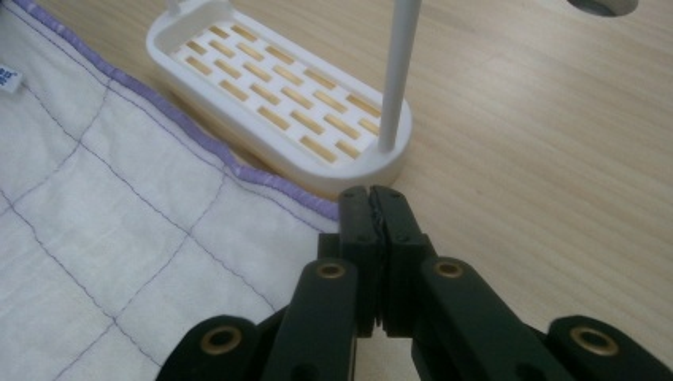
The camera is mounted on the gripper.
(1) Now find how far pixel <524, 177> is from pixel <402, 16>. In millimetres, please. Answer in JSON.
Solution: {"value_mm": 118}
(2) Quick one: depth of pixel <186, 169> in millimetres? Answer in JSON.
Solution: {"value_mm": 182}
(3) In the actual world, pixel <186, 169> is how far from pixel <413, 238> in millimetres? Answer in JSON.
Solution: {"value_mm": 144}
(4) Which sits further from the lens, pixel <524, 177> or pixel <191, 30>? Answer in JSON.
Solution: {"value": "pixel <191, 30>"}
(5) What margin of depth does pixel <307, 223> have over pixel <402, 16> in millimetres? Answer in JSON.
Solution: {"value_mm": 67}
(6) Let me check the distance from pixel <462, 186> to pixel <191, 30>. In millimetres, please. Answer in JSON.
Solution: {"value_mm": 184}
